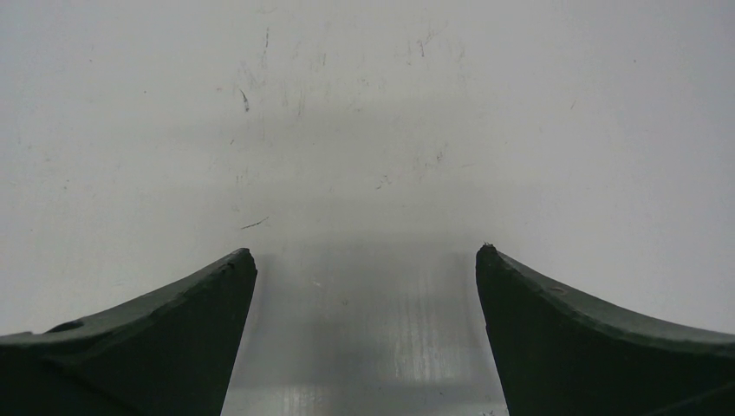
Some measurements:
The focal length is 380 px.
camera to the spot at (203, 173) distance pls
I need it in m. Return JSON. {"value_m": 0.180}
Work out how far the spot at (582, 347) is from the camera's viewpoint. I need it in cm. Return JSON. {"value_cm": 7.6}
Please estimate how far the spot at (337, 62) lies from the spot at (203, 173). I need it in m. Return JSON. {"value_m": 0.090}
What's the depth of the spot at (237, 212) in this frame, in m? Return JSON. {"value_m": 0.174}
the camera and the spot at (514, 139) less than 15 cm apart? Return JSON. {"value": false}
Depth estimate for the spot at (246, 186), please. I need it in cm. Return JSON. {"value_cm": 17.8}
